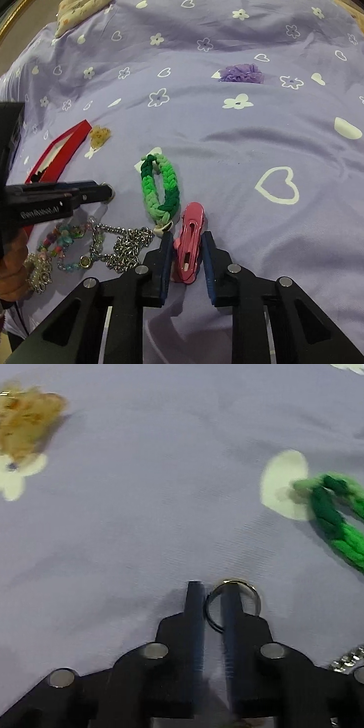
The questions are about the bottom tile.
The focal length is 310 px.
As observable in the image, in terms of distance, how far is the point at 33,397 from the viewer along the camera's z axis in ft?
0.422

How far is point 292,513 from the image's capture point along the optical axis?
13.8cm

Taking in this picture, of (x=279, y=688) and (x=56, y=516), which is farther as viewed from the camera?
(x=56, y=516)

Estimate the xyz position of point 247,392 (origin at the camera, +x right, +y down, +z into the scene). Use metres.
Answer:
(0.038, -0.090, 0.161)

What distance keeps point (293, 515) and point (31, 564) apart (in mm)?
123

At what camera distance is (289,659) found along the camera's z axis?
76mm

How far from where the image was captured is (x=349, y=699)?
0.063 meters

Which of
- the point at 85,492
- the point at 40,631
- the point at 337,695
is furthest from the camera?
the point at 85,492

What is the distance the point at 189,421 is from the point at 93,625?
0.360 ft

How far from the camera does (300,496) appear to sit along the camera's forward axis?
14.1 centimetres

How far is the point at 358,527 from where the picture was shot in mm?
136

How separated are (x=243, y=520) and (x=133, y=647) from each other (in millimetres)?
72

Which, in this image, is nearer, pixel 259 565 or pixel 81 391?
pixel 259 565

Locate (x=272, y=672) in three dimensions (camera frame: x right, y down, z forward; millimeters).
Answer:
(23, 34, 75)

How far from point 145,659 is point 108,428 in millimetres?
117

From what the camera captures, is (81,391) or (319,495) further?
(81,391)

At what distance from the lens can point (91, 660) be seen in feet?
0.367

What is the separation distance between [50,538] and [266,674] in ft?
0.341

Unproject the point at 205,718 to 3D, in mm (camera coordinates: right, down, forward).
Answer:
(8, 67, 105)

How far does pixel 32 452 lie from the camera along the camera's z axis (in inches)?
5.60

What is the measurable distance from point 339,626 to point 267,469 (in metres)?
0.084

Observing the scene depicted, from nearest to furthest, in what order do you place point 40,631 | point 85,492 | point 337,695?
point 337,695 → point 40,631 → point 85,492

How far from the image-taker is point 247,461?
0.146m
